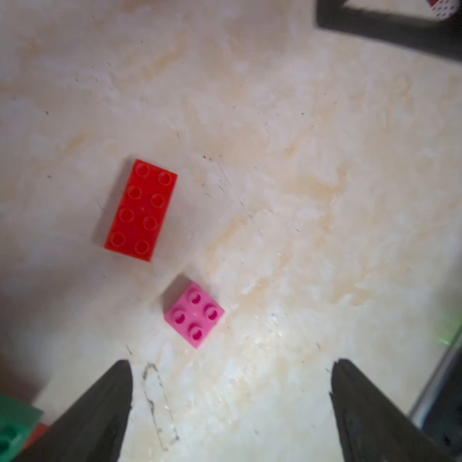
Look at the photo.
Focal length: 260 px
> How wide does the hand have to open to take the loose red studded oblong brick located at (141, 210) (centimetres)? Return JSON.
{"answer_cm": 3.3}
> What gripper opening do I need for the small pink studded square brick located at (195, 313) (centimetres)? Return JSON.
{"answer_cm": 3.3}
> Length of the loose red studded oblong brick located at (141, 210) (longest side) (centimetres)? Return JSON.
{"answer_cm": 6.4}
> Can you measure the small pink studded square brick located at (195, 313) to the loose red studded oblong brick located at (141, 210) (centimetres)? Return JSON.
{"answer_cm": 7.9}
